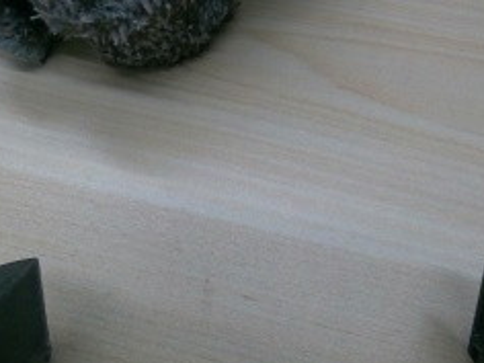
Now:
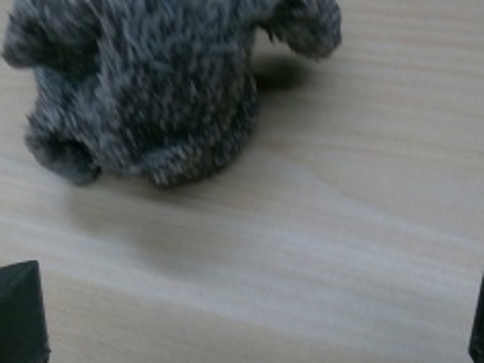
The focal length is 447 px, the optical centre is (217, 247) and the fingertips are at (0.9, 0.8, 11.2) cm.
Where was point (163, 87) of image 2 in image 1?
out of view
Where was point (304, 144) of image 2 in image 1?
[293, 34]
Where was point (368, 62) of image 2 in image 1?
out of view
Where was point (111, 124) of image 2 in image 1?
out of view
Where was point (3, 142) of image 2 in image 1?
out of view
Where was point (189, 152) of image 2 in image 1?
[156, 5]
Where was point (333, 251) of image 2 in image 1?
[326, 145]
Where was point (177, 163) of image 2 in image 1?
[141, 18]
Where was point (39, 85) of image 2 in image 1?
out of view
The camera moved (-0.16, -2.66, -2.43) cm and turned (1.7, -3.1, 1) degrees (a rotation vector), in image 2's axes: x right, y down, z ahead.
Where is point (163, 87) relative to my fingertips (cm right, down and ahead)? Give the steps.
Match in image 1: out of view, so can't triangulate
Depth ≈ 11.7 cm
Right of the camera = (x − centre x) × depth ÷ focal length = (163 − 217) × 11.7 ÷ 447 = -1.4 cm
Down from the camera = (y − centre y) × depth ÷ focal length = (87 − 247) × 11.7 ÷ 447 = -4.2 cm
Offset = (right, down, depth) − fingertips = (-1.4, -4.2, 11.7) − (0.9, 0.8, 11.2) = (-2.3, -5.0, 0.5) cm
Between the fingers? no
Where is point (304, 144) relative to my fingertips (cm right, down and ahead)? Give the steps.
Match in image 1: (293, 34)
Lens distortion: small
Corrected for the turn = (293, 34) rotated by (-1.7, 3.1, -1) degrees = (313, 46)
Shift in y = 46 − 144 = -98 px
Pixels from centre = 46 − 247 = -201 px
Depth = (focal length × move down − pixels from centre × move ahead) ÷ shift = (447 × (-2.66) − (-201) × (-2.43)) ÷ (-98) = (-1189.02 − 488.43) ÷ (-98) = -1677.45 ÷ (-98) = 17.1 cm
Right of the camera = (x − centre x) × depth ÷ focal length = (304 − 217) × 17.1 ÷ 447 = 3.3 cm
Down from the camera = (y − centre y) × depth ÷ focal length = (144 − 247) × 17.1 ÷ 447 = -3.9 cm
Offset = (right, down, depth) − fingertips = (3.3, -3.9, 17.1) − (0.9, 0.8, 11.2) = (2.4, -4.7, 5.9) cm
Between the fingers? no
